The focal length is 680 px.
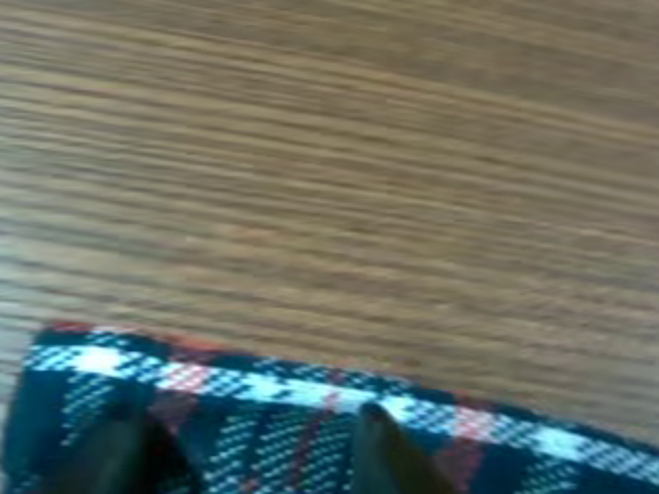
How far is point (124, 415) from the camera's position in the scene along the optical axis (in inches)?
3.99

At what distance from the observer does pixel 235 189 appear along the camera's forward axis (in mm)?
122

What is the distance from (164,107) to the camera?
4.88 inches

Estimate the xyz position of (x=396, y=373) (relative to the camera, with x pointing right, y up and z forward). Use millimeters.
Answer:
(11, -21, 117)

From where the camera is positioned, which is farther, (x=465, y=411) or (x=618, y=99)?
(x=618, y=99)

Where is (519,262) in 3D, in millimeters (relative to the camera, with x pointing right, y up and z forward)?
(34, -3, 129)

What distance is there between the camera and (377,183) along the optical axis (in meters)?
0.128

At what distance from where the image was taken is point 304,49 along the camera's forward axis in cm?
13.5

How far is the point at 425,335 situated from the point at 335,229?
0.079 feet

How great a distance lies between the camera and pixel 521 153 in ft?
0.450

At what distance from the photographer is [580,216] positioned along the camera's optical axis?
0.442 ft

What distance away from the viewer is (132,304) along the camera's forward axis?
4.36 inches

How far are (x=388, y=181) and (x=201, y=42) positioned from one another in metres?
0.046

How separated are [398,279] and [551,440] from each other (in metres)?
0.035

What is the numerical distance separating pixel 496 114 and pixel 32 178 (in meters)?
0.090

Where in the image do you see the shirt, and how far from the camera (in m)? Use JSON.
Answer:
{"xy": [526, 457], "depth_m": 0.113}

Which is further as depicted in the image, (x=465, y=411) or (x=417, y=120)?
(x=417, y=120)
